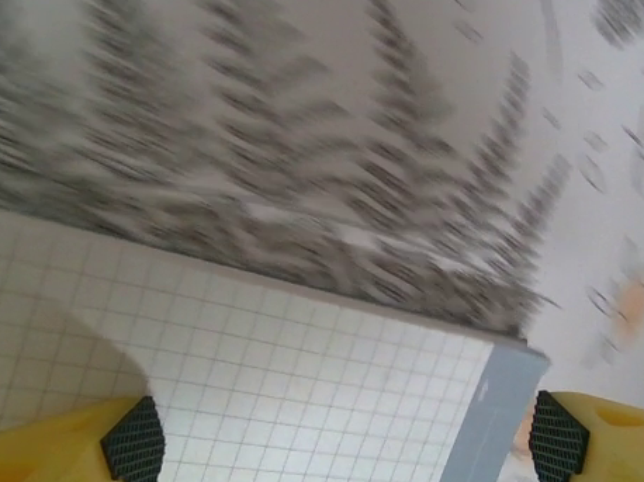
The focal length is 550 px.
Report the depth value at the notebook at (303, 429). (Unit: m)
0.111

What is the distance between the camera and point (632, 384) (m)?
0.158

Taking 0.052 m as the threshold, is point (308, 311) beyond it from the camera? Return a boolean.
true

